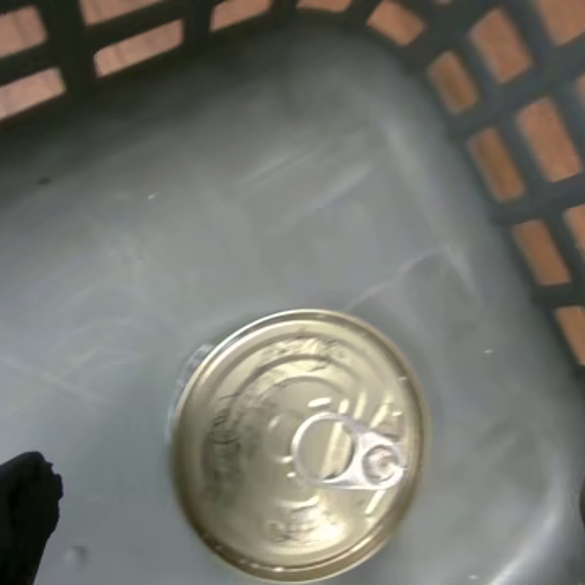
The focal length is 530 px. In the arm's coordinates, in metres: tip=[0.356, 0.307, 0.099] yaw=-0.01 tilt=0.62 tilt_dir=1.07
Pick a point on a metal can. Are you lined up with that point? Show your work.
Metal can: pixel (298, 433)
Going straight down, the gripper lands at: (236, 415)
Gap right in the picture: about 0.020 m
Gap up in the picture: about -0.007 m
Picture right, in the arm's axes = (cos(yaw), sin(yaw)) = (cos(-0.01), sin(-0.01)) = (1.000, -0.010)
Picture up, in the arm's axes = (-sin(yaw), cos(yaw)) = (0.010, 1.000)
Move = gap right * picture right + gap up * picture up = 0.020 * (1.000, -0.010) + (-0.007) * (0.010, 1.000) = (0.020, -0.007) m
Goal = tip + move = (0.356, 0.307) + (0.020, -0.007) = (0.376, 0.300) m
Distance to move = sqrt(0.020^2 + (-0.007)^2) = 0.021 m
Lined up (within 0.02 m)? 0.021 >= 0.02, so no
